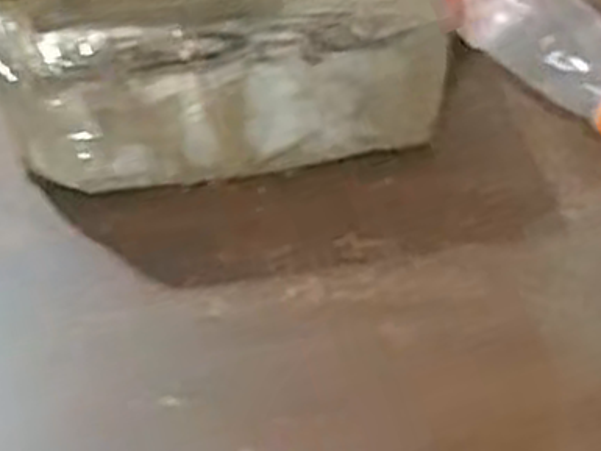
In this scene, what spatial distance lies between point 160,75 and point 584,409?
0.816 ft

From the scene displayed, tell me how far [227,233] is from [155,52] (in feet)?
0.341

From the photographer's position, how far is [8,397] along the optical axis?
1.844ft

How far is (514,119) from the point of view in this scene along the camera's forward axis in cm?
67.0

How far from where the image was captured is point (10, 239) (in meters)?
0.616

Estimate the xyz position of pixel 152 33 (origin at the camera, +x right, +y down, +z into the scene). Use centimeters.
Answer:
(-7.0, -9.1, 56.9)

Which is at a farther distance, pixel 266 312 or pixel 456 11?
pixel 456 11

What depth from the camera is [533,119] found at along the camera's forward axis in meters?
0.669

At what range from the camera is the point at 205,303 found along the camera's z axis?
1.935ft

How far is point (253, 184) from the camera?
642 mm

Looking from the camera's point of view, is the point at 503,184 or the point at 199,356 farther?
the point at 503,184

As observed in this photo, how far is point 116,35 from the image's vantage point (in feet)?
1.869

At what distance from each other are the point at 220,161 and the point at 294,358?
0.379ft

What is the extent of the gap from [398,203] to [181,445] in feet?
0.579

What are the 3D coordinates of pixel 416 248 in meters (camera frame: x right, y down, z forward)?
(0.058, 0.011, 0.619)

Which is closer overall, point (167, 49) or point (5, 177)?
point (167, 49)

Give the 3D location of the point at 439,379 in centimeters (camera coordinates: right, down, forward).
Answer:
(6.3, 7.1, 57.1)

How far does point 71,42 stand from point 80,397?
0.165 m

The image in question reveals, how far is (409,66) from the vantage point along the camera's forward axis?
60.9 centimetres

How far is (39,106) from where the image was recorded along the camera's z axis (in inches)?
23.12

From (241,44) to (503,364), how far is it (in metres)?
0.194
